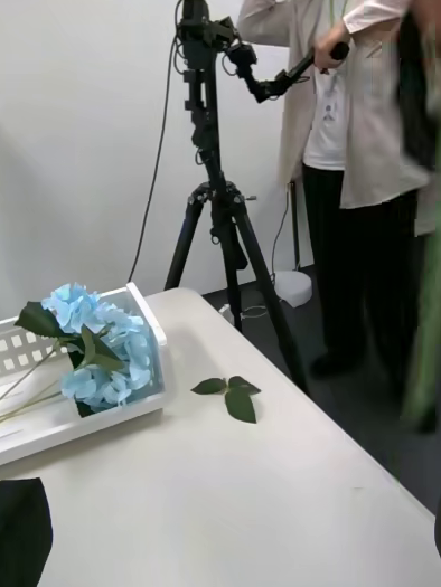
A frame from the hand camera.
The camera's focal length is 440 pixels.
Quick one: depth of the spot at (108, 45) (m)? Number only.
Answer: 2.00
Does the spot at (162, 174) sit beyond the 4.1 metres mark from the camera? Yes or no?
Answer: no
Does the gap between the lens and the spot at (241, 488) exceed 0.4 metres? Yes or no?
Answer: yes
